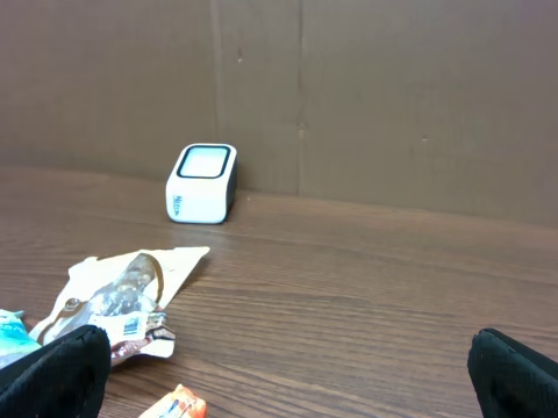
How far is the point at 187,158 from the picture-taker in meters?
0.59

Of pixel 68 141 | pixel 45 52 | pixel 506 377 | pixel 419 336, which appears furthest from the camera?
pixel 68 141

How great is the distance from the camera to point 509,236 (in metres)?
0.53

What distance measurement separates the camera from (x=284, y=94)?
1.973 ft

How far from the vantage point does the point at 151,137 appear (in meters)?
0.71

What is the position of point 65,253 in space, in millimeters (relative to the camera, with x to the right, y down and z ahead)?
(-275, 58, 494)

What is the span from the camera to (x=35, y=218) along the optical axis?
58.7 centimetres

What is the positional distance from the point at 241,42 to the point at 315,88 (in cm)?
13.7

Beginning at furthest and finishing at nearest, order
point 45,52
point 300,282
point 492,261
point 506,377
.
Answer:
1. point 45,52
2. point 492,261
3. point 300,282
4. point 506,377

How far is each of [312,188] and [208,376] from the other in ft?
1.31

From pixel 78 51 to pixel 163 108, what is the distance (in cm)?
18.5

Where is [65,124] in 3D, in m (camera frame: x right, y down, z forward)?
(-0.424, -0.168, 0.759)

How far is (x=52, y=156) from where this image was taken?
31.65 inches

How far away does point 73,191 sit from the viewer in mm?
689

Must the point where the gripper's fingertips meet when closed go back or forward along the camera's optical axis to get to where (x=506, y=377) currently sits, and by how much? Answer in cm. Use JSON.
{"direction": "back", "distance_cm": 1.7}

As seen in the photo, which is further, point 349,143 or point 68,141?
point 68,141

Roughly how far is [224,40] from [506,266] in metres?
0.52

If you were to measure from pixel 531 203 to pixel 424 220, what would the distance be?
16.1 centimetres

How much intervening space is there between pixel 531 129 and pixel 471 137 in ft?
0.26

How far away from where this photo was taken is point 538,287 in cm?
42.2

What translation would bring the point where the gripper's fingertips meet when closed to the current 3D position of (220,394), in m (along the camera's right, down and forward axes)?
(-0.050, 0.113, 0.206)

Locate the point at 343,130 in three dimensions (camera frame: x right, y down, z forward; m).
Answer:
(0.103, -0.125, 0.596)

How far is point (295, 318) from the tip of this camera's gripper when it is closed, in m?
0.29

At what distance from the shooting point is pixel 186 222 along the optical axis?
57.0 centimetres

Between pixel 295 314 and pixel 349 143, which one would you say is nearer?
pixel 295 314

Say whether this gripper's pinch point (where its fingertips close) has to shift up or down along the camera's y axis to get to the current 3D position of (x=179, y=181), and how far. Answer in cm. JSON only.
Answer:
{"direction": "up", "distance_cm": 7.4}

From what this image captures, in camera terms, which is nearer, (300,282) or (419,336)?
(419,336)
